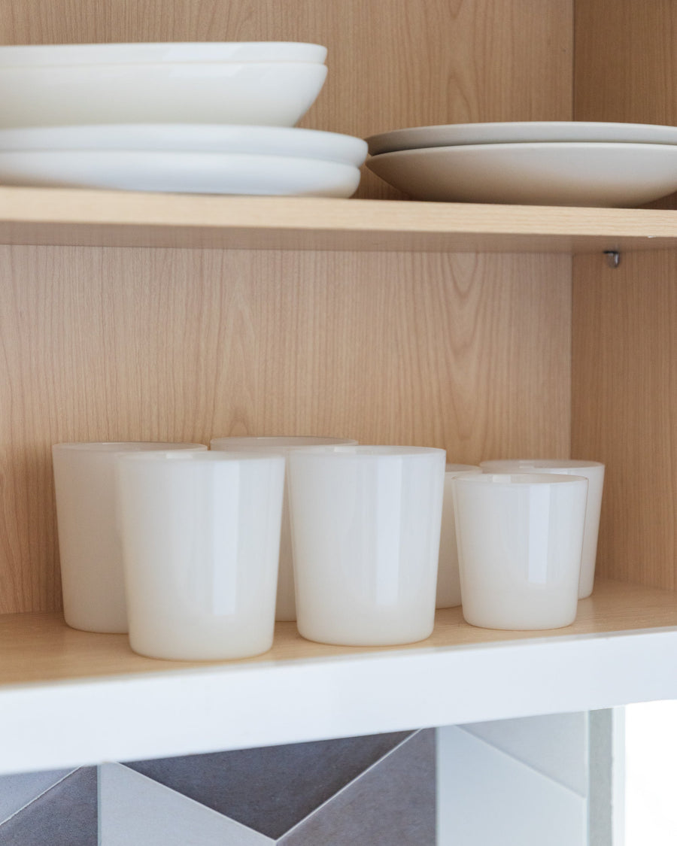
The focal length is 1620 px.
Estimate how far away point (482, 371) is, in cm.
104.6
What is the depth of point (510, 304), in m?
1.049
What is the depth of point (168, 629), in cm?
81.9
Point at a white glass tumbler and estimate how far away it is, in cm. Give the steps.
Location: (201, 553)
Edges: (198, 453), (201, 659)
Span in pixels = sqrt((201 - 198)^2 + (659 - 453)^2) = 206 px
True span ≈ 10.4 cm
Depth = focal length * true span / span in pixels = 1620 * 10.4 / 206 = 81.8 cm
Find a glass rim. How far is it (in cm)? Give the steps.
Location: (198, 456)
Edges: (119, 456), (283, 456)
Span in pixels = 283 - 119 = 164 px
True span ≈ 8.6 cm
Depth = focal length * true span / span in pixels = 1620 * 8.6 / 164 = 85.0 cm
